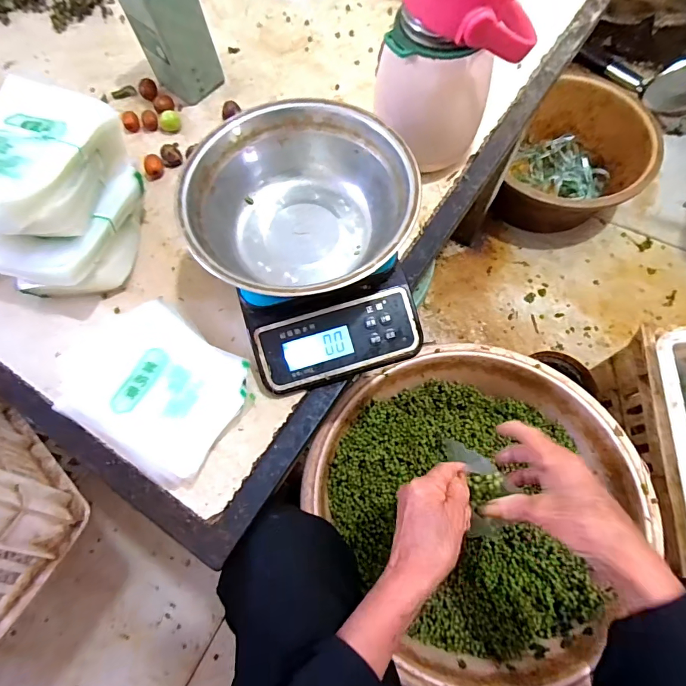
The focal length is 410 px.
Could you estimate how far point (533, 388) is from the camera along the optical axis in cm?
53.5

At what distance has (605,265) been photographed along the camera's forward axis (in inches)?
37.00

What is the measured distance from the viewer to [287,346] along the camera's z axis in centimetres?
38.7

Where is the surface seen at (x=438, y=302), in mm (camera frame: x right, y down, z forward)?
(209, -85, 927)

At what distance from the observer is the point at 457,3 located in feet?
1.09

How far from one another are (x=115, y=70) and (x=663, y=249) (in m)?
1.08

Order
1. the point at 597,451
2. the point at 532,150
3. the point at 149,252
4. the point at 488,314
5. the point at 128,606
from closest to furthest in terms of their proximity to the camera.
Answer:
the point at 149,252 → the point at 597,451 → the point at 128,606 → the point at 488,314 → the point at 532,150

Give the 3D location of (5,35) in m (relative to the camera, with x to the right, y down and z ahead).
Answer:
(-0.473, -0.427, 0.594)

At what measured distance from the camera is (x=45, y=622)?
635 mm

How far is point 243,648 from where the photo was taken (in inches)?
12.36

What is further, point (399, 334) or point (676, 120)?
point (676, 120)

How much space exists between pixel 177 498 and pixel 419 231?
0.35m

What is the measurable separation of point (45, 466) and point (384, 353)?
0.35m

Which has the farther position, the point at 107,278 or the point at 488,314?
the point at 488,314

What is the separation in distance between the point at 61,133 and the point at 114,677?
2.645 ft

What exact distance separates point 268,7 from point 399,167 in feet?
1.42

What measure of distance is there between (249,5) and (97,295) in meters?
0.47

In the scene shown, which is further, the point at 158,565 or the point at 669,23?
the point at 669,23

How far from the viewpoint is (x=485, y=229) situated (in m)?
1.01

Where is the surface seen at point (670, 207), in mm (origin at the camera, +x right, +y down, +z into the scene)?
(759, -310, 1014)

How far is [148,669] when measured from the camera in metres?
0.64

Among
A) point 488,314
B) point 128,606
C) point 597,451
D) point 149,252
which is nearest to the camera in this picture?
point 149,252

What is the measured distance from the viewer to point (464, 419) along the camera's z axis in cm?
55.4
